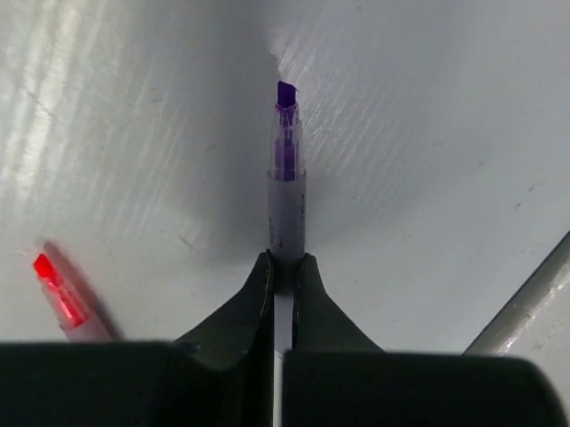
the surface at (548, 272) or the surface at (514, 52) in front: the surface at (514, 52)
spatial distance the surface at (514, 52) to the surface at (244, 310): 10.8 cm
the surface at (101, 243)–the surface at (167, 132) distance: 4.3 cm
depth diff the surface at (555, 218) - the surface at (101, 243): 3.1 cm
